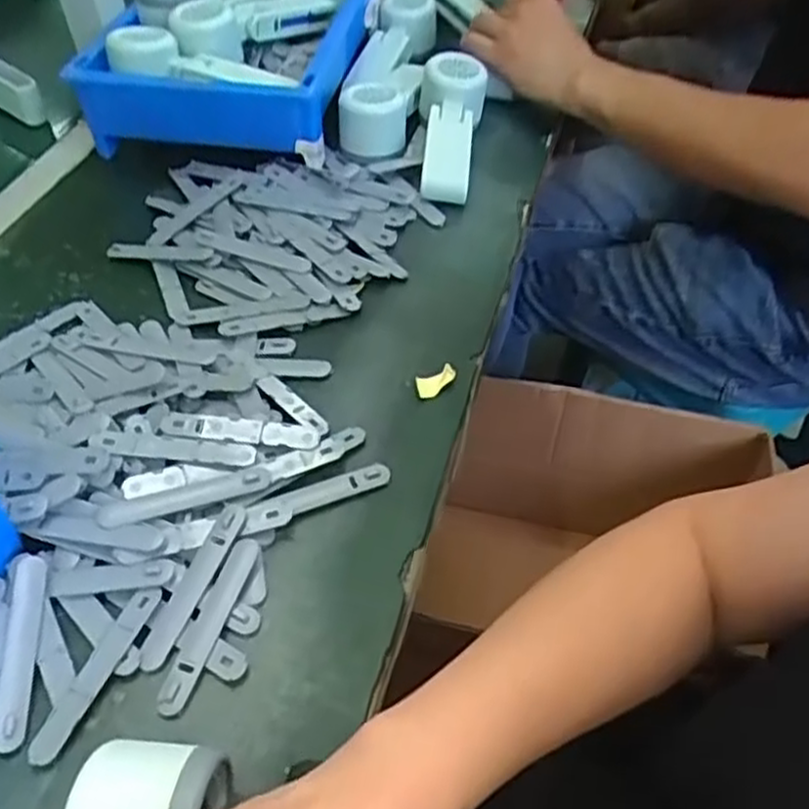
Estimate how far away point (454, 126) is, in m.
0.664
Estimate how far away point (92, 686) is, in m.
0.382
